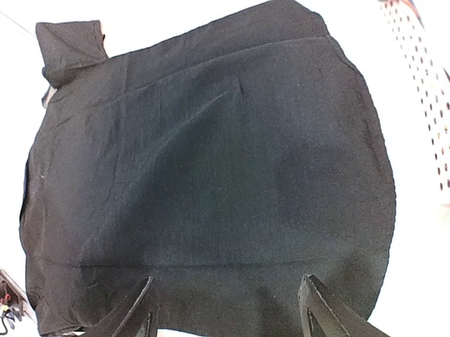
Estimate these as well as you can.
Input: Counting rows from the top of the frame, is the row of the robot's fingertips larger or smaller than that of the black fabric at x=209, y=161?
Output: Larger
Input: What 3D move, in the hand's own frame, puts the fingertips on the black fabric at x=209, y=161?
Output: Left by 1.9 cm, down by 2.1 cm, forward by 18.7 cm
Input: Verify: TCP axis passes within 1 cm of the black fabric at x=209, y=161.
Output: No
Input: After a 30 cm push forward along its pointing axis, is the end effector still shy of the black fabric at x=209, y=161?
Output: No
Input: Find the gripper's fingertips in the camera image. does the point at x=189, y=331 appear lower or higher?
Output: Lower
